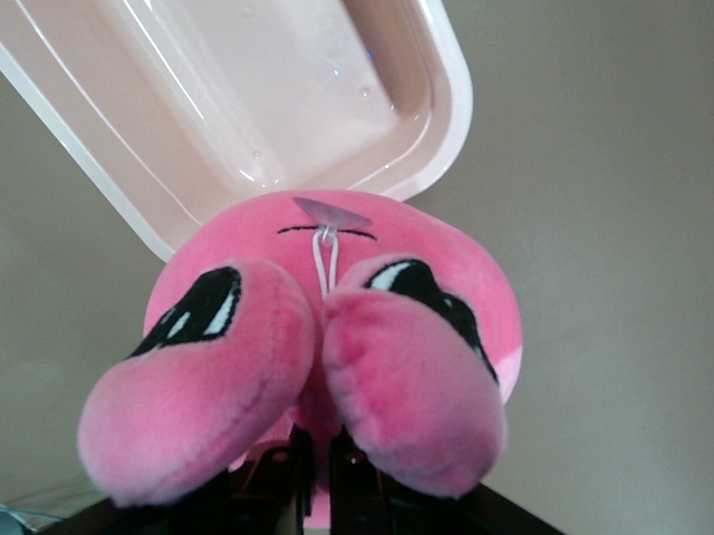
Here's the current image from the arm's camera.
Please tell me the depth of the toy at (335,334) as seen from the camera. In m, please. Answer in JSON.
Answer:
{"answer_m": 0.102}
Looking at this photo, would you say the spot at (283,239) is nearer to the camera than the spot at (39,239)? Answer in JSON.
Answer:
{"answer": true}
Please compare the spot at (669,283) and the spot at (489,133) and say which is nearer to the camera. Answer in JSON.
Answer:
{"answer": "spot at (489,133)"}
Could you estimate how far the spot at (661,120) is from the camera (m)? Answer in JSON.
Answer:
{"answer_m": 0.397}
Estimate the real-world distance between the toy at (335,334) and the spot at (669,283). In m, please. Answer in JSON.
Answer:
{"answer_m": 0.509}
So how far away from us is the spot at (17,167) in this picture (m)? Answer in JSON.
Answer:
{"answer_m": 0.402}
The spot at (154,89) is how far from the camera (m)? Answer in JSON.
Answer:
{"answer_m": 0.371}
